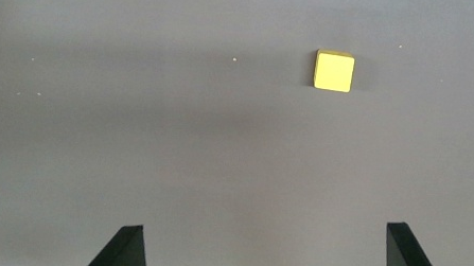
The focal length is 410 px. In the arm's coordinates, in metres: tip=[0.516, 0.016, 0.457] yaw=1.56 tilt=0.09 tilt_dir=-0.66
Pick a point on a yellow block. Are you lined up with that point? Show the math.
Yellow block: at (334, 69)
Where the gripper would land: (299, 63)
Error right in the image ≈ 0.050 m
Error up in the image ≈ -0.001 m
Image right, in the arm's axes = (cos(yaw), sin(yaw)) = (cos(1.56), sin(1.56)) = (0.011, 1.000)
Image up, in the arm's axes = (-sin(yaw), cos(yaw)) = (-1.000, 0.011)
Move = error right × image right + error up × image up = 0.050 × (0.011, 1.000) + (-0.001) × (-1.000, 0.011) = (0.002, 0.050) m
Target = tip + move = (0.516, 0.016) + (0.002, 0.050) = (0.518, 0.066) m
Length of the move = √(0.002² + 0.050²) = 0.050 m
Lined up (within 0.02 m)? 0.050 ≥ 0.02, so no
